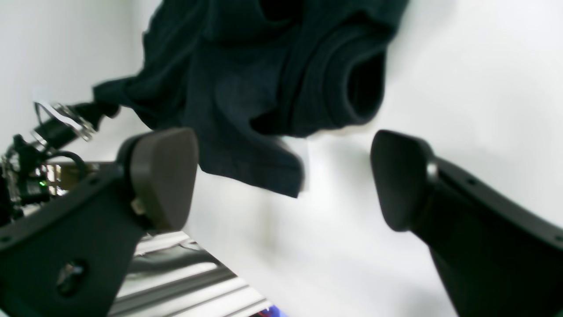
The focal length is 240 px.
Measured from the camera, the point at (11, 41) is 73 cm away.
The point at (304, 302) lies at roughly 19 cm from the camera.
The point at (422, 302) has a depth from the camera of 12 cm.
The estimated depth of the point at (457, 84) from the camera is 10 cm.
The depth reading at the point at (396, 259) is 13 cm.
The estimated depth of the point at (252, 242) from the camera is 24 cm.
